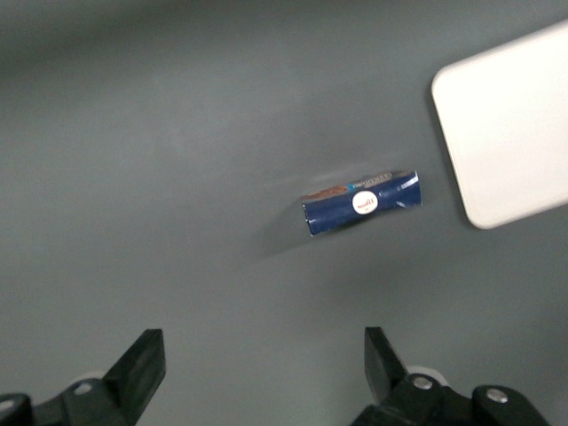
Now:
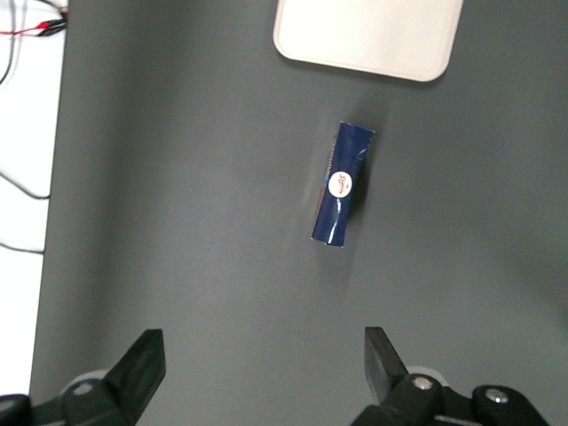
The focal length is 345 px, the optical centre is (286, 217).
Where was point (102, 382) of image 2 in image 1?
on the gripper
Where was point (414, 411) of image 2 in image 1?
on the gripper
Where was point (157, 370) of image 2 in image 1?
on the gripper
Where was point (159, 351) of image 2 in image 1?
on the gripper
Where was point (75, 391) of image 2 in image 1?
on the gripper
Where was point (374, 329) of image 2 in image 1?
on the gripper
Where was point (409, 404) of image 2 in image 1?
on the gripper
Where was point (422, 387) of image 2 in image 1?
on the gripper
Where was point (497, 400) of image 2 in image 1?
on the gripper
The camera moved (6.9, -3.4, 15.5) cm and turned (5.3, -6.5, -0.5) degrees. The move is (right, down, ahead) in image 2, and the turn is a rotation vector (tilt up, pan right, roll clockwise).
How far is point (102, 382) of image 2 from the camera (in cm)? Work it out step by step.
Same point in image 1: it moves with the camera, so can't triangulate
Estimated depth: about 11.1 cm
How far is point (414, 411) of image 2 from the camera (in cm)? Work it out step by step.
Same point in image 1: it moves with the camera, so can't triangulate
Estimated depth: about 8.9 cm
